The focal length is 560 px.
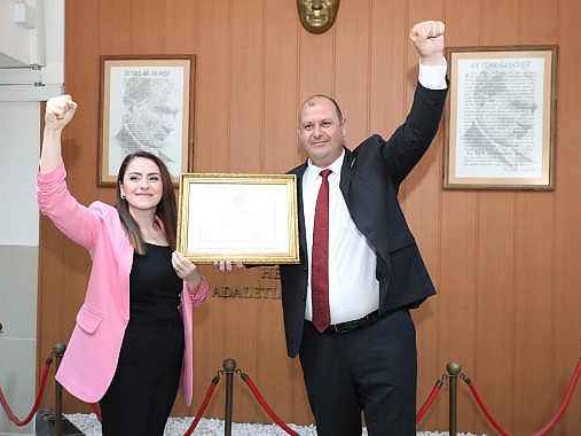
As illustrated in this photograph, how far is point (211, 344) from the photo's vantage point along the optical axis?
11.8 ft

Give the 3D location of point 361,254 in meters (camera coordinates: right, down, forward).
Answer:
(0.27, 0.14, 2.11)

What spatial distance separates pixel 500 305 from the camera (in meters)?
3.40

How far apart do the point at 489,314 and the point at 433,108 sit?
189 centimetres

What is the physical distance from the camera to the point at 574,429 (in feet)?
10.9

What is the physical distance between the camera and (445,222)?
11.3ft

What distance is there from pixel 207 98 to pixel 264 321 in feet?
4.78

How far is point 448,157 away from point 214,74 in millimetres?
1539

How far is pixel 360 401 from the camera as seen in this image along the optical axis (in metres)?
2.17

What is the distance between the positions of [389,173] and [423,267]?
15.1 inches

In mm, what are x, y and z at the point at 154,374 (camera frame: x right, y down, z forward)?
(-503, 577, 2072)

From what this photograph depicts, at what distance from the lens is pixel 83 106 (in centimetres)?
364

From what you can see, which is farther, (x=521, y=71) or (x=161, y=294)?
(x=521, y=71)

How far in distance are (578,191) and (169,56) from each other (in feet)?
8.57

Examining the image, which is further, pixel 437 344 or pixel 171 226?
pixel 437 344

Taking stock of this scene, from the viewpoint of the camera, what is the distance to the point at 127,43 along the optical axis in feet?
11.8

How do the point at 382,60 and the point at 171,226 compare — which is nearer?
the point at 171,226

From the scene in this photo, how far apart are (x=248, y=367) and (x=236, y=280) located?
555mm

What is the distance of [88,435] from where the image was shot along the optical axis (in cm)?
343

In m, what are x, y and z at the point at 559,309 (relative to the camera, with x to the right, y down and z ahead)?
(1.60, 0.54, 3.35)

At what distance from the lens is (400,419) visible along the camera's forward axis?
2054 mm
